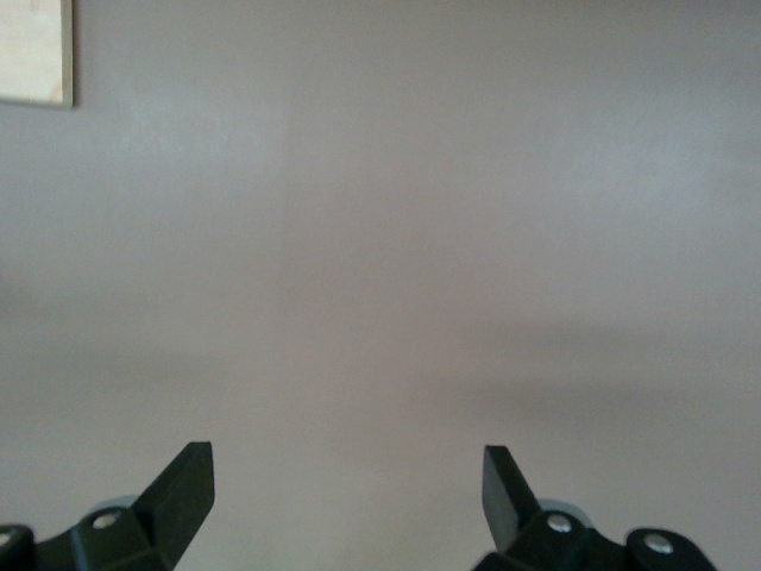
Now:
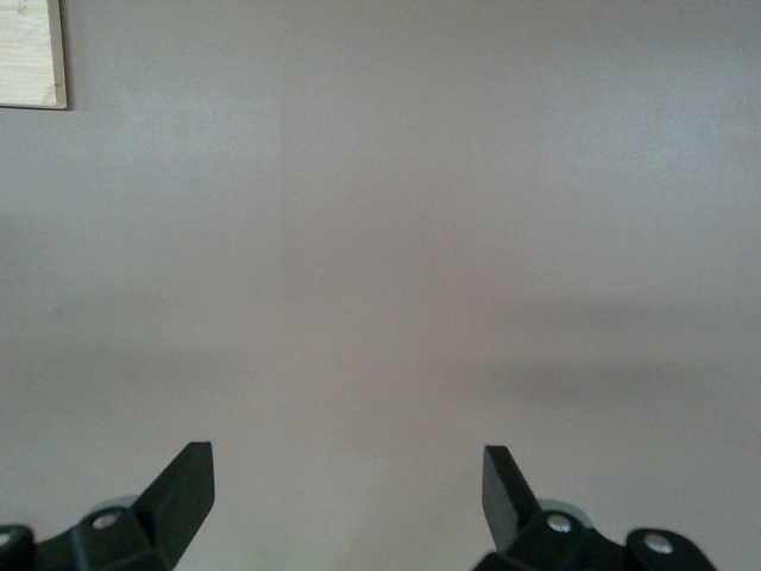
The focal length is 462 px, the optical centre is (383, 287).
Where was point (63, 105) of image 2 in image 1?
[69, 102]
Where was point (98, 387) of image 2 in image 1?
[87, 387]
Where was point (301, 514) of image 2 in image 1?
[288, 522]
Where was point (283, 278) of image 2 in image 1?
[283, 286]
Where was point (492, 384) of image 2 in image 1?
[485, 398]
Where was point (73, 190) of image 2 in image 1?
[74, 188]
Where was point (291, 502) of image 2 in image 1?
[279, 510]
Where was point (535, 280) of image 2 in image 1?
[531, 297]
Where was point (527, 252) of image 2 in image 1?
[524, 270]
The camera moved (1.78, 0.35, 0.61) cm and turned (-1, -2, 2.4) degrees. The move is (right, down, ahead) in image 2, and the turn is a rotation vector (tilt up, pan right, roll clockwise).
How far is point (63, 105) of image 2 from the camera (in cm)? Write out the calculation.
Same point in image 1: (69, 102)
Lens distortion: small
Without the rotation = (69, 102) rotated by (1, 2, -2.4) degrees = (83, 110)
Disparity in x = 83 − 63 = 20 px
Pixels from centre = 83 − 383 = -300 px
Depth = (focal length × move right − pixels from centre × move ahead) / disparity = (462 × 1.78 − (-300) × 0.61) / 20 = (822.36 − (-183)) / 20 = 1005.36 / 20 = 50.3 cm
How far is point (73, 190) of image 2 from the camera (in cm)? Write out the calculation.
Same point in image 1: (74, 188)
Lens distortion: small
Without the rotation = (74, 188) rotated by (1, 2, -2.4) degrees = (92, 194)
Disparity in x = 92 − 73 = 19 px
Pixels from centre = 92 − 383 = -291 px
Depth = (focal length × move right − pixels from centre × move ahead) / disparity = (462 × 1.78 − (-291) × 0.61) / 19 = (822.36 − (-177.51)) / 19 = 999.87 / 19 = 52.6 cm
